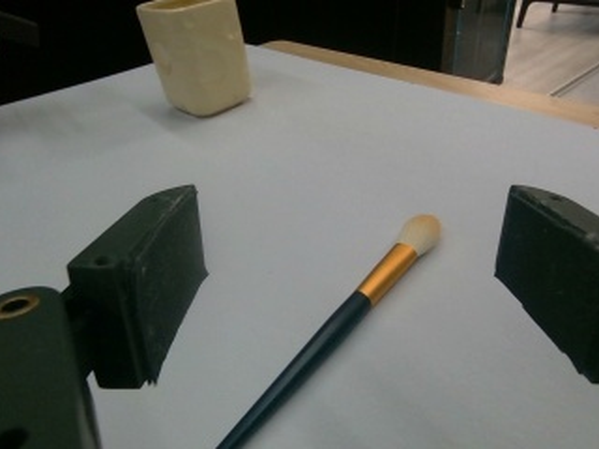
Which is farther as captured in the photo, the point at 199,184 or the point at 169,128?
the point at 169,128

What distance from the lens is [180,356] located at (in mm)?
208

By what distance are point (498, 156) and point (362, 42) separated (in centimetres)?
142.2

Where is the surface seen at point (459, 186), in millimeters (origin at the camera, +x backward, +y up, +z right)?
(-290, 28, 118)

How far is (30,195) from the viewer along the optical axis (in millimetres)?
367

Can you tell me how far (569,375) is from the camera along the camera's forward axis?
16.7 centimetres

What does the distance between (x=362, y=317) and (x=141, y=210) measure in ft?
0.468

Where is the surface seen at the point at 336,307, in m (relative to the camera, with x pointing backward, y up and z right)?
(-0.218, -0.045, 0.020)

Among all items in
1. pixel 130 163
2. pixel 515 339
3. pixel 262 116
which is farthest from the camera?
pixel 262 116

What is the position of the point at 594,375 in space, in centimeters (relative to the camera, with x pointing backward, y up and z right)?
(-7.2, -2.8, 5.5)

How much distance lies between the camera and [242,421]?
6.70 inches

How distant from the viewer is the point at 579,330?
7.5 cm

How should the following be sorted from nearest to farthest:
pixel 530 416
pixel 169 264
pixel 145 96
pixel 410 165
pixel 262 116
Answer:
pixel 169 264 → pixel 530 416 → pixel 410 165 → pixel 262 116 → pixel 145 96

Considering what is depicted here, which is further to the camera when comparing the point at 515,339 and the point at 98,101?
the point at 98,101

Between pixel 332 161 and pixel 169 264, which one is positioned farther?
pixel 332 161

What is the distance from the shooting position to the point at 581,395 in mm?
159

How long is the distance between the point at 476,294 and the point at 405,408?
0.077 metres

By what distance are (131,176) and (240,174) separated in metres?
0.101

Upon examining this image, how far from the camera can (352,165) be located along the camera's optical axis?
0.336 metres

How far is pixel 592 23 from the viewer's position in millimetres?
3015

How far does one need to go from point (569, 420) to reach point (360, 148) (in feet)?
0.838

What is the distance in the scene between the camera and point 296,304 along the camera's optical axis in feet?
0.734

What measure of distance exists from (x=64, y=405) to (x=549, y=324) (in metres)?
0.088
